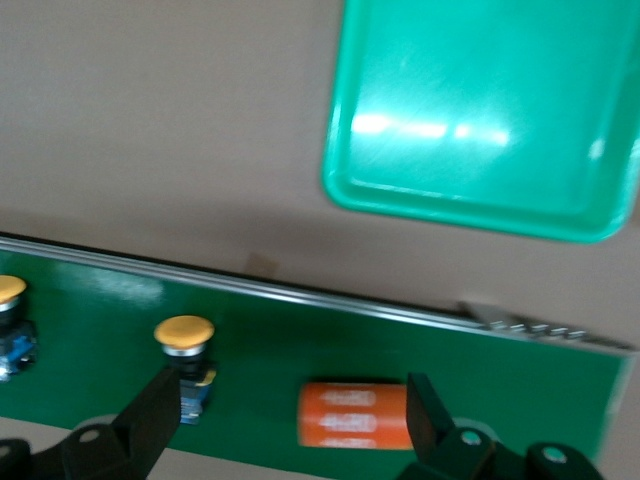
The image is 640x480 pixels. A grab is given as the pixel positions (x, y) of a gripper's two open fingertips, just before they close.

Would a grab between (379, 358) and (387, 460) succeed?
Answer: Yes

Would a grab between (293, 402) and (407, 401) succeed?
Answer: Yes

